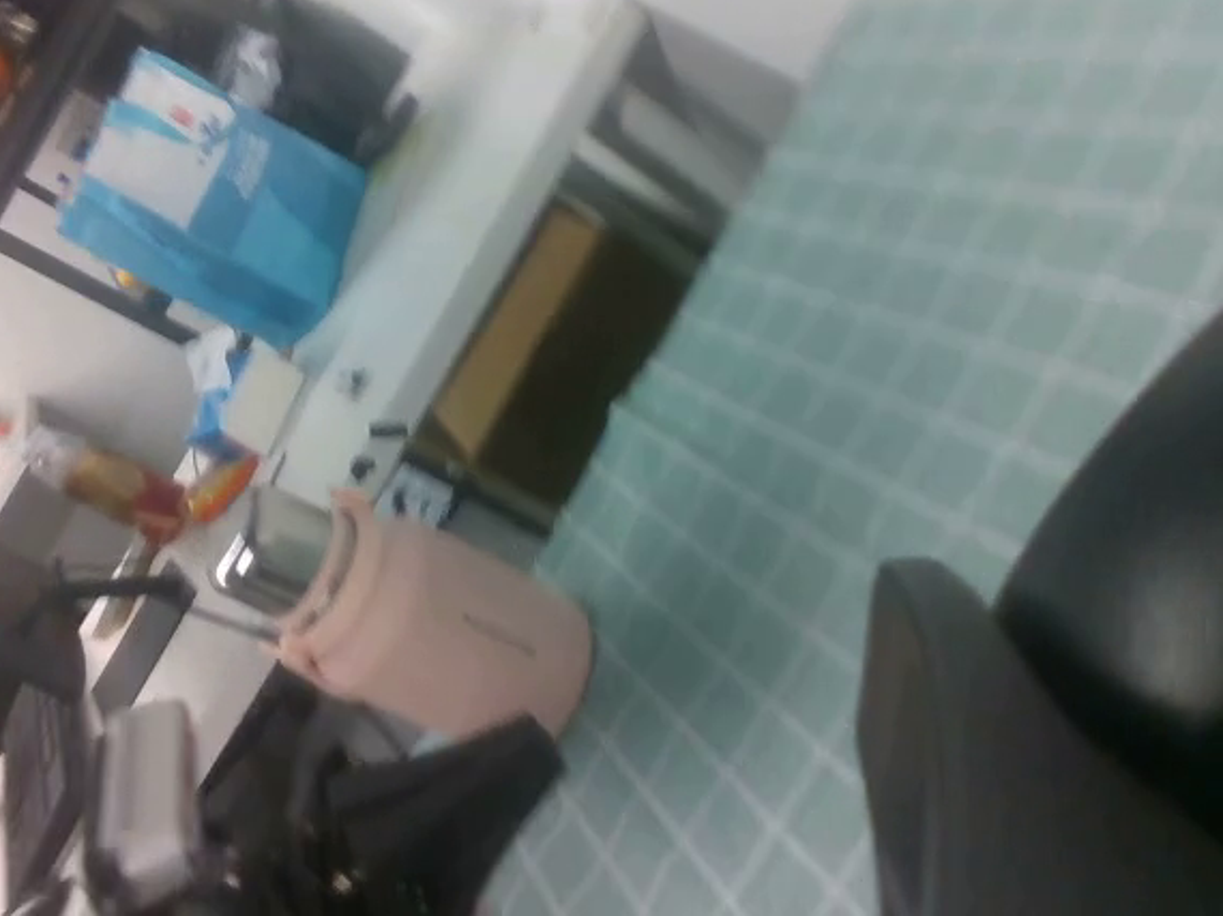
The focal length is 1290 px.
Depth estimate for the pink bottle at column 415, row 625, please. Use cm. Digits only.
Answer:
74.3
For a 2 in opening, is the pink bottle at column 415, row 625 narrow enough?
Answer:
no
